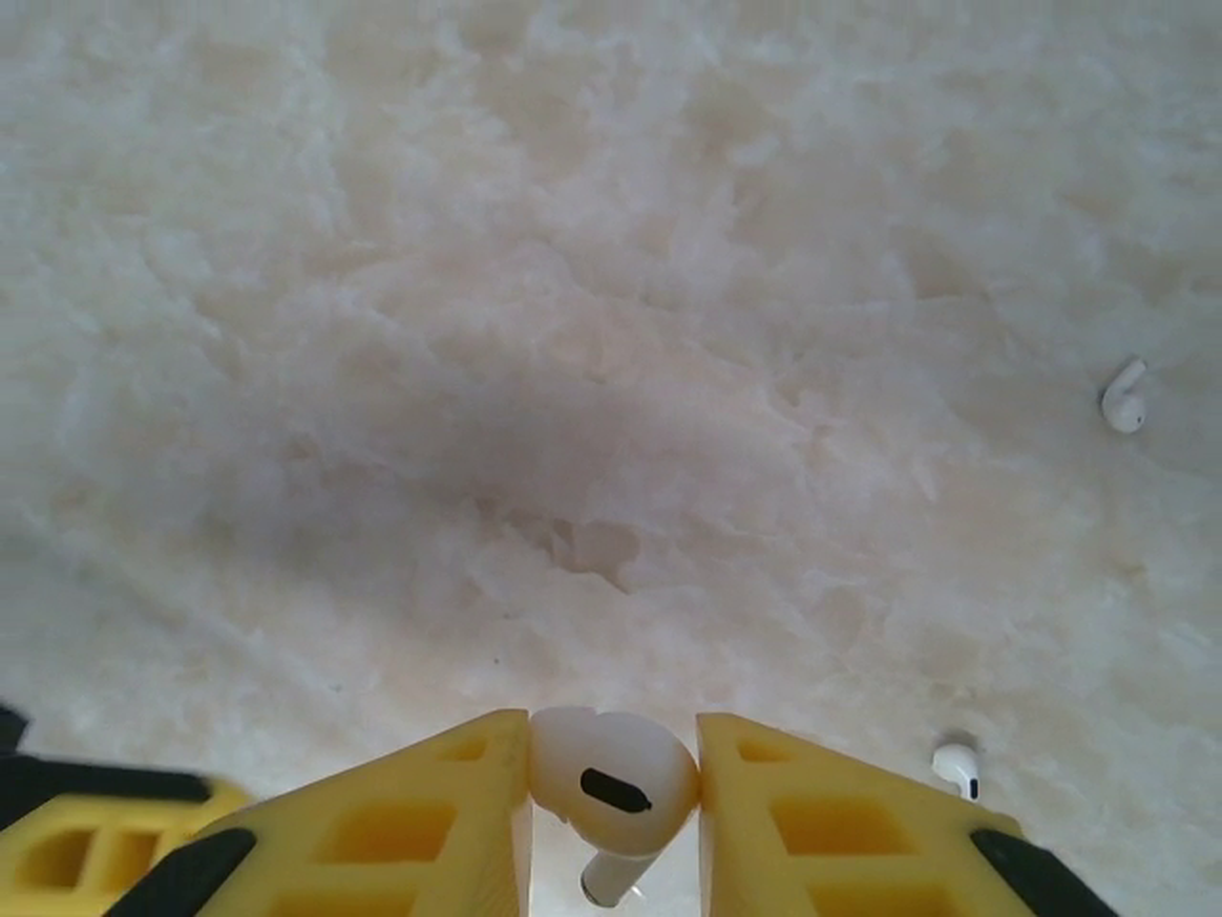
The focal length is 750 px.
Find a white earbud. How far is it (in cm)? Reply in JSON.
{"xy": [1121, 405], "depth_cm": 31.1}
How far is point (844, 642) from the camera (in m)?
0.309
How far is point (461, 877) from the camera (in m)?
0.058
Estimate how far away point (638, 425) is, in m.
0.338
